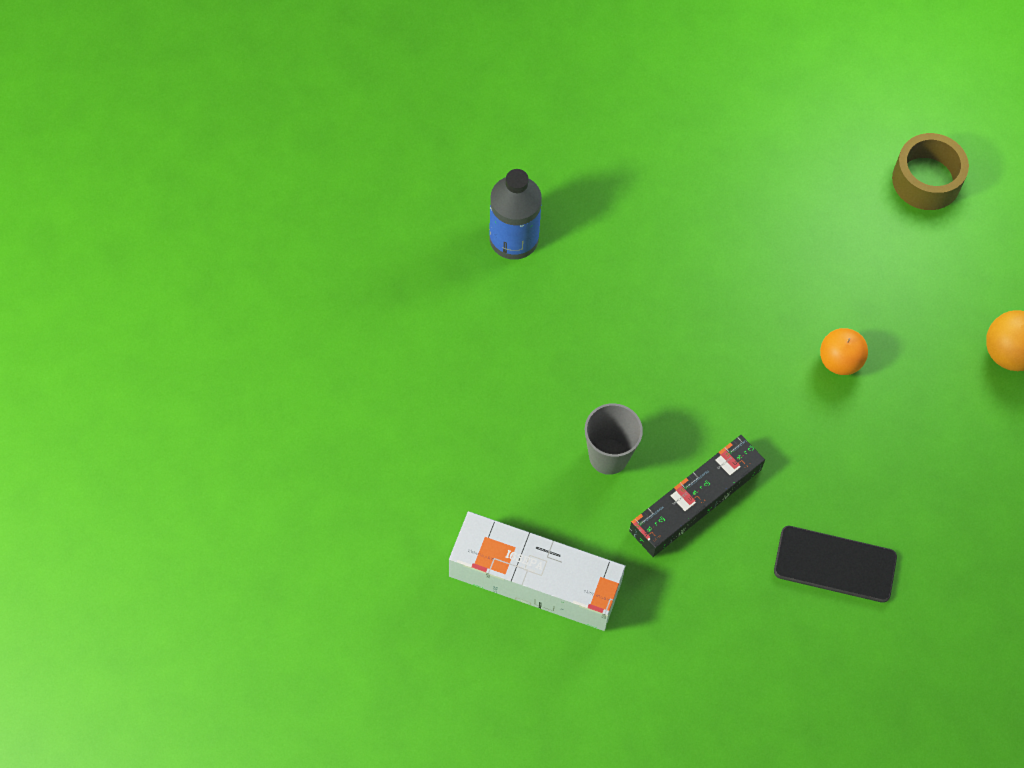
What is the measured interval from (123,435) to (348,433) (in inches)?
11.68

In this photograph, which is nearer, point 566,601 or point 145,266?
point 566,601

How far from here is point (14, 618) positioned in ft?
7.99

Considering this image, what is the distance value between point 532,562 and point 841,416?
19.04 inches

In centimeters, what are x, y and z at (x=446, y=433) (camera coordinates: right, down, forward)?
(-8.7, 6.6, 255.8)

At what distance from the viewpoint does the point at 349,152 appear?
274.0 cm

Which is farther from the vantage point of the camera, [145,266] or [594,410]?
[145,266]

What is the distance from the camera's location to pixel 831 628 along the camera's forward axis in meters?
2.46

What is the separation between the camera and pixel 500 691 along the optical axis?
2.41 m

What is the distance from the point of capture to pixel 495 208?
2.58 metres

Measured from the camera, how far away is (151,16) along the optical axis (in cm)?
283.0

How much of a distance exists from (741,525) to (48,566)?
0.90m

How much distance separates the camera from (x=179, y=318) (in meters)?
2.62

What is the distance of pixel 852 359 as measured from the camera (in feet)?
8.41

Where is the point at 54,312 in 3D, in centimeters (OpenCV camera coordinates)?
(-62.2, -9.7, 262.0)

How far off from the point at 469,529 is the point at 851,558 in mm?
497
